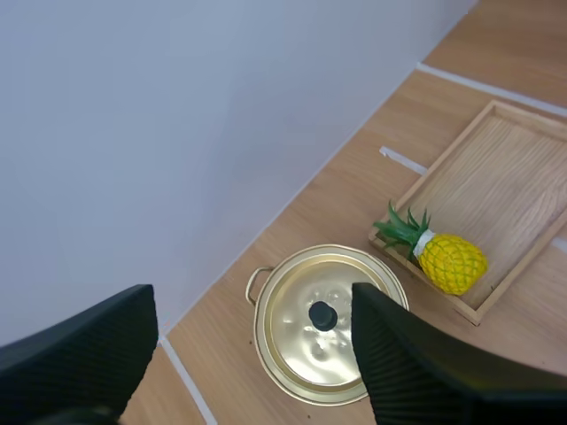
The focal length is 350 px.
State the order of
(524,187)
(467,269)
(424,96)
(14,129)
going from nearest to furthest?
1. (14,129)
2. (467,269)
3. (524,187)
4. (424,96)

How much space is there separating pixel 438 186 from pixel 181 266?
368 millimetres

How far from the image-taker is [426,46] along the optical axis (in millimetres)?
574

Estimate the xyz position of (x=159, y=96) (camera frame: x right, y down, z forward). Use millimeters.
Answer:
(-127, -111, 332)

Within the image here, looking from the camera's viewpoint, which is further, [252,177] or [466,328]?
[252,177]

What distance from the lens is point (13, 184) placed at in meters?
0.291

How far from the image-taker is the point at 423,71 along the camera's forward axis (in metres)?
0.574

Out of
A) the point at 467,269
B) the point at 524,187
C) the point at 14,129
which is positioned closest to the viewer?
the point at 14,129

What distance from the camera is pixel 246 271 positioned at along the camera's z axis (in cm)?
53.5

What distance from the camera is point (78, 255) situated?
366mm

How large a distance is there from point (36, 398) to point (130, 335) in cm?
3.4

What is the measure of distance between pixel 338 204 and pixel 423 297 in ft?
0.589

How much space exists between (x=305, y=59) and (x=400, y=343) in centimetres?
40.9

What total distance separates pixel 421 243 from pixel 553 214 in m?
0.158

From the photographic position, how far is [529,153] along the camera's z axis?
1.426ft

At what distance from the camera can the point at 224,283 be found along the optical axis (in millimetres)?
541

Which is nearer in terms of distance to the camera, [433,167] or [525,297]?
[525,297]

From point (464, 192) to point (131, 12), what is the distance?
41.7 centimetres

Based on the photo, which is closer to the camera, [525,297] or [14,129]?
[14,129]

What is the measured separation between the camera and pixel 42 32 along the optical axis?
251 millimetres

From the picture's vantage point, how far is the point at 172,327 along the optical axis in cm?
53.9

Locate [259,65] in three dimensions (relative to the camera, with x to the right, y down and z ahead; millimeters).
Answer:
(-34, -164, 385)

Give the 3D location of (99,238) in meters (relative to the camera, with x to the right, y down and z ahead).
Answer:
(-0.207, 0.029, 0.372)
